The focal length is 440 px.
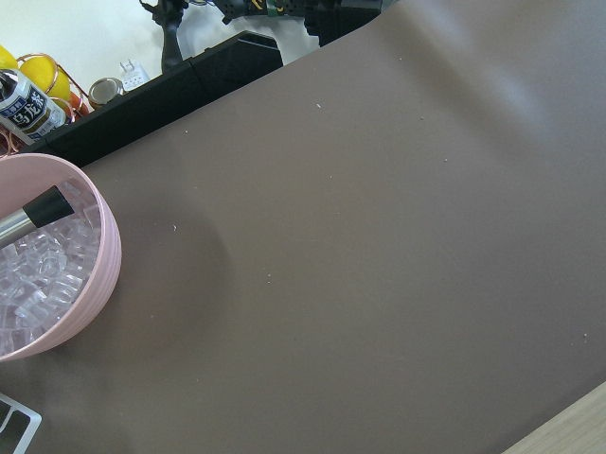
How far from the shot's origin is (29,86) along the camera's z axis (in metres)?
0.50

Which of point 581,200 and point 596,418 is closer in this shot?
point 596,418

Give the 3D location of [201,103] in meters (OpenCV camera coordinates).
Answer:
(-0.127, -0.156, 0.548)

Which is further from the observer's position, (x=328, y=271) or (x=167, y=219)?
(x=167, y=219)

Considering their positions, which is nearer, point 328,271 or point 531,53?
point 328,271

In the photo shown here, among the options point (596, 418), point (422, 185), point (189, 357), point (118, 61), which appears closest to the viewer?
point (596, 418)

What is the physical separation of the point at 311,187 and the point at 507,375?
0.867 feet

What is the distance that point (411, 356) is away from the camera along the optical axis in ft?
1.34

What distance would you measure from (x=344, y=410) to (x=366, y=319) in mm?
85

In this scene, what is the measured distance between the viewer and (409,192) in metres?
0.47

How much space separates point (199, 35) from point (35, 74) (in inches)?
9.75

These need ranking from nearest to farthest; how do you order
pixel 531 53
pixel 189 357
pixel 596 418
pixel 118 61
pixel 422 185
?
1. pixel 596 418
2. pixel 189 357
3. pixel 422 185
4. pixel 531 53
5. pixel 118 61

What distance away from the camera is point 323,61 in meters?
0.54

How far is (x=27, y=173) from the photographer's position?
0.44 m

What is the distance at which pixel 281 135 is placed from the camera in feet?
1.69

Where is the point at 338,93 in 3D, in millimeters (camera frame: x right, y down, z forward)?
(42, -162, 524)

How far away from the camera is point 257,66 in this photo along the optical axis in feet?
1.78

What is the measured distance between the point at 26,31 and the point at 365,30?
22.84 inches

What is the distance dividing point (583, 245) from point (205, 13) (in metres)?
0.63

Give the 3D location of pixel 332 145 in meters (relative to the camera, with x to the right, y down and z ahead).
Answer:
(0.034, -0.095, 0.500)

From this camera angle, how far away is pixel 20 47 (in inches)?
28.42

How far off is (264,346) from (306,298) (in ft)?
0.20

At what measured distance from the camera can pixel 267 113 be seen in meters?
0.53
